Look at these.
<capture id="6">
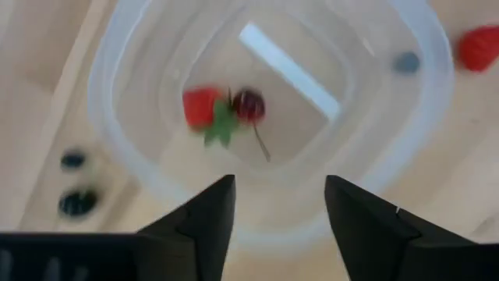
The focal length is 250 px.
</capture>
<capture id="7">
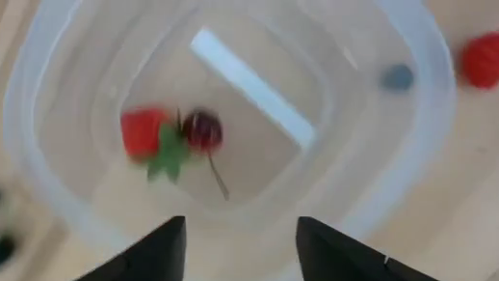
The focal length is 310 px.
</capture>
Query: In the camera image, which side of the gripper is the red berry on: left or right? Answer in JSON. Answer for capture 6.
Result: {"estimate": "right"}
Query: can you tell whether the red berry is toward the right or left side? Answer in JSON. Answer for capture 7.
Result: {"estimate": "right"}
